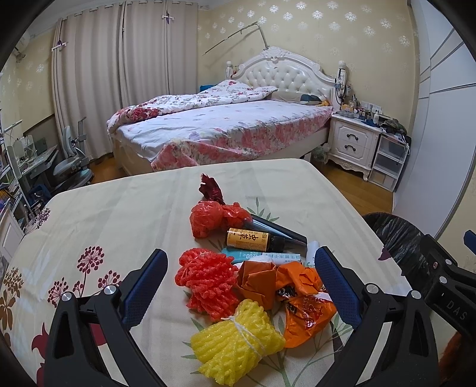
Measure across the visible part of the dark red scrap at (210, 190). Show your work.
True size: about 3.1 cm
Opposite edges: (203, 195), (218, 185)
Size in pixels = sqrt((218 - 203)^2 + (195 - 185)^2) = 18 px
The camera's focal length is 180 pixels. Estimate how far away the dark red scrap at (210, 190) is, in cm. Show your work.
Distance from the camera = focal length * true size / size in pixels = 180 * 3.1 / 18 = 31.0 cm
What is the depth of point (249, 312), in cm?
12.2
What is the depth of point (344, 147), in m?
1.57
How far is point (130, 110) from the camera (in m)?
1.01
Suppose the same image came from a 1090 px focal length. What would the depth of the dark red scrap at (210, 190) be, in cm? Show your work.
Distance from the camera = focal length * true size / size in pixels = 1090 * 3.1 / 18 = 187.7 cm
